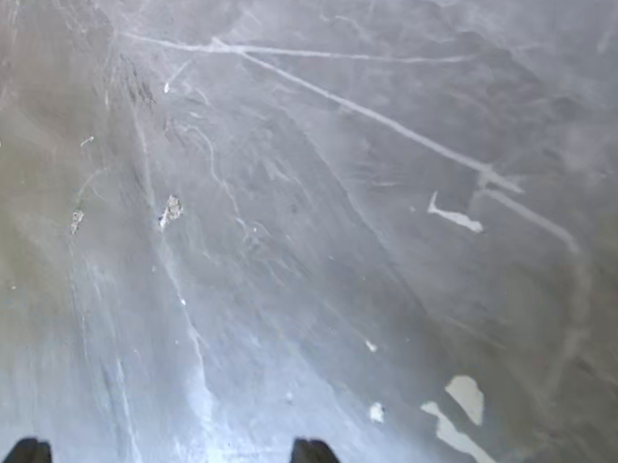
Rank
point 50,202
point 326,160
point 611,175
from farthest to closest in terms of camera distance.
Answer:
1. point 50,202
2. point 326,160
3. point 611,175

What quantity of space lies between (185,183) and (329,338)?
0.063m

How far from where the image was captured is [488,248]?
14.7cm

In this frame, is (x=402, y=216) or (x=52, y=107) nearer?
(x=402, y=216)

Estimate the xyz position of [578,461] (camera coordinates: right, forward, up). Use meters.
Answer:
(0.052, 0.140, -0.043)

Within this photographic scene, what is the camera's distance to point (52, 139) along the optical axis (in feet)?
0.656

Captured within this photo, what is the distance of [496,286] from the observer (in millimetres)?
146

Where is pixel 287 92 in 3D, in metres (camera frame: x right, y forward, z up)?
(-0.007, 0.167, 0.040)

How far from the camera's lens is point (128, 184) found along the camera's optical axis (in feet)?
0.608

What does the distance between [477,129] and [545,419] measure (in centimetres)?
6.2

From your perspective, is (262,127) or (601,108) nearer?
(601,108)

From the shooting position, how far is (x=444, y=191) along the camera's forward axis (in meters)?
0.152

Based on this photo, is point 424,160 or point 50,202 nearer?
point 424,160

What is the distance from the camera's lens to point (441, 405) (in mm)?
149

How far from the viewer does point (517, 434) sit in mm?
144

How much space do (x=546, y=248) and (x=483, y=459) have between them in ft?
0.152

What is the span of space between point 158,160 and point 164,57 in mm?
35

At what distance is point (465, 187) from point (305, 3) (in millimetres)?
68

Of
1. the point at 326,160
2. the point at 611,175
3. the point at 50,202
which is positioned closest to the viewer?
the point at 611,175

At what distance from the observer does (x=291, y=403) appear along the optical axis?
0.160 m

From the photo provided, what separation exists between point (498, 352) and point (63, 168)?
0.152 metres

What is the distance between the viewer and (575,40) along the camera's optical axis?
0.473 feet

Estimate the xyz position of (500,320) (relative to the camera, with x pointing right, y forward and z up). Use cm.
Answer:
(4.1, 14.6, -1.8)
